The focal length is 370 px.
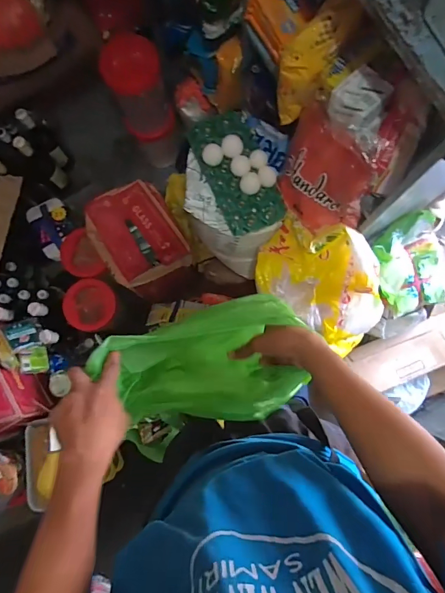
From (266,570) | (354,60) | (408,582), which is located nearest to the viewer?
(408,582)

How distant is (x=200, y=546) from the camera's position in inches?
12.07

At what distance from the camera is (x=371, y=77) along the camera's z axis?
0.680m

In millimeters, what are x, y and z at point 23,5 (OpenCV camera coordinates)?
(-409, -598, 779)

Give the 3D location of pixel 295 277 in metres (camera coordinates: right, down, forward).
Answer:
(0.174, -0.045, 0.889)

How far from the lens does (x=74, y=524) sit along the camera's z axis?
1.198ft

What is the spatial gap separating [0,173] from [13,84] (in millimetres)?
278

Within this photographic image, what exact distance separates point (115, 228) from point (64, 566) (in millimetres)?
881

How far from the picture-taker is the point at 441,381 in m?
1.380

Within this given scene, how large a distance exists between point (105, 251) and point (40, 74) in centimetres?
53.5

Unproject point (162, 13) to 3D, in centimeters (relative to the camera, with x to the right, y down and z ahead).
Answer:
(-17.9, -85.3, 113.4)

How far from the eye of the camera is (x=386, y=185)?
75.6 centimetres

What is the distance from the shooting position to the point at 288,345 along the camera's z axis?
501mm

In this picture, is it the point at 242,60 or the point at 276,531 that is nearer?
the point at 276,531

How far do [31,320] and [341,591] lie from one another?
104.1 cm

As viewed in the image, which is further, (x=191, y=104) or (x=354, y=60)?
(x=191, y=104)

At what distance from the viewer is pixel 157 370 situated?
61.0 centimetres

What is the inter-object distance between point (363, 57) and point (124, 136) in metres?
0.986

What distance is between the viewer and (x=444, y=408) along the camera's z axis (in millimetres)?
1246

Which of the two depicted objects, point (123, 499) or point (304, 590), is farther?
point (123, 499)

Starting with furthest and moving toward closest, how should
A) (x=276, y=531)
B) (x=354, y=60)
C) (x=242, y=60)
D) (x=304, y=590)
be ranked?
(x=242, y=60), (x=354, y=60), (x=276, y=531), (x=304, y=590)

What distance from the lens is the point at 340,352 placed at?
0.999m

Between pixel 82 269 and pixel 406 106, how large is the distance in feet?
3.177
